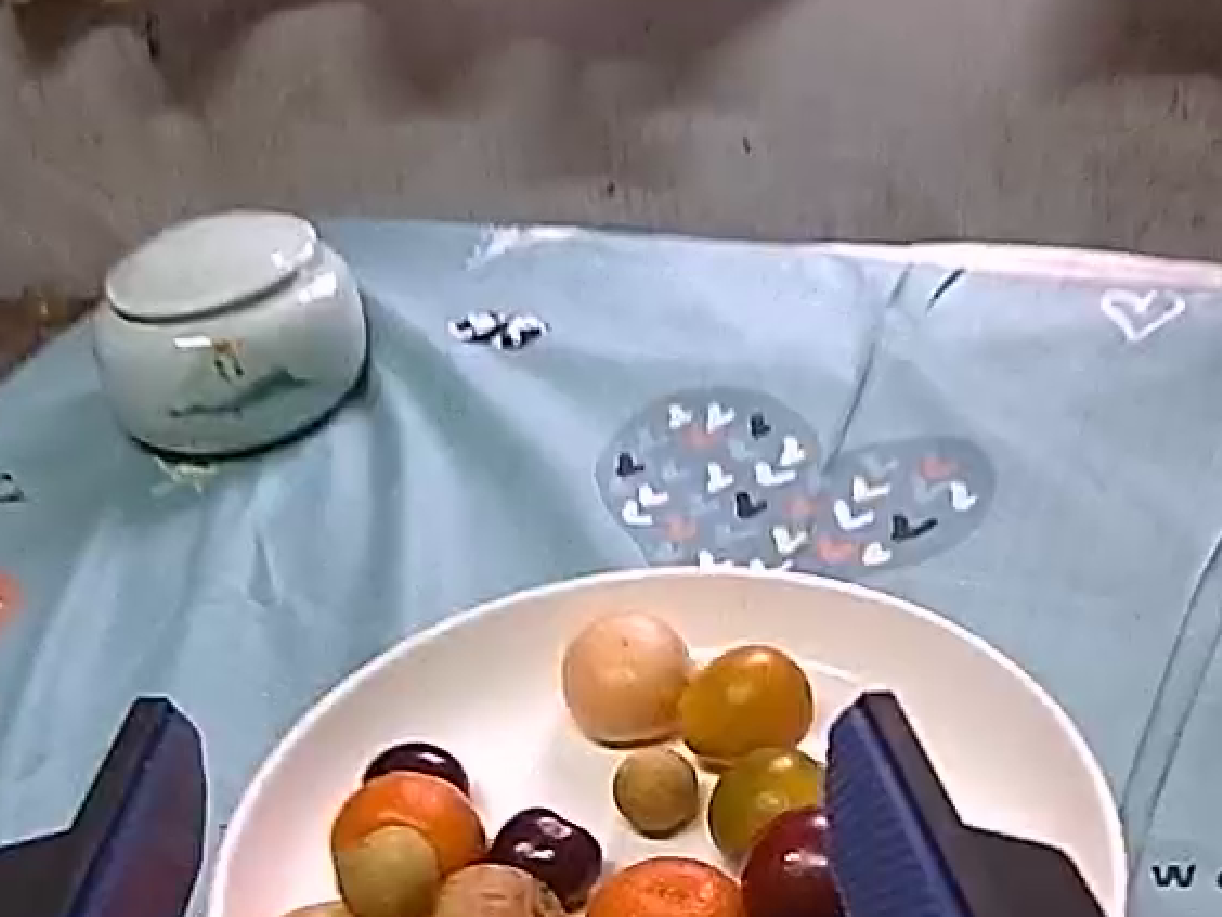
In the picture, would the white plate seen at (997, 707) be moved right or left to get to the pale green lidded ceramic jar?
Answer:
left
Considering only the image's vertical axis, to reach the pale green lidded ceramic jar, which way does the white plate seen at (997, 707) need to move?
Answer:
up
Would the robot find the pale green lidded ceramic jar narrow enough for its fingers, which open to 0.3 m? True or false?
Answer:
true
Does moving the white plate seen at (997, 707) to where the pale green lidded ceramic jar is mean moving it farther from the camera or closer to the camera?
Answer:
farther
